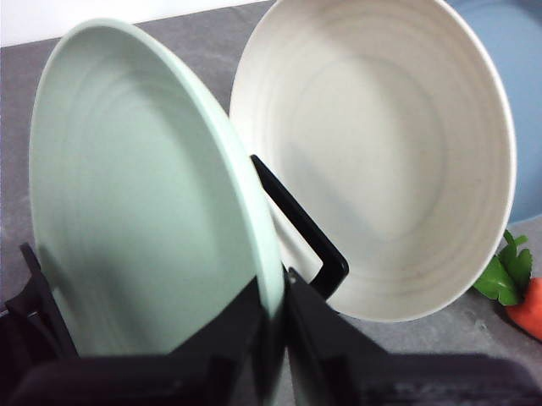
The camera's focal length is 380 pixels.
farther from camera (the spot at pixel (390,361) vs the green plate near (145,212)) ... green plate near (145,212)
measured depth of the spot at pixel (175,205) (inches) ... 6
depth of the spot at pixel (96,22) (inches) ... 6
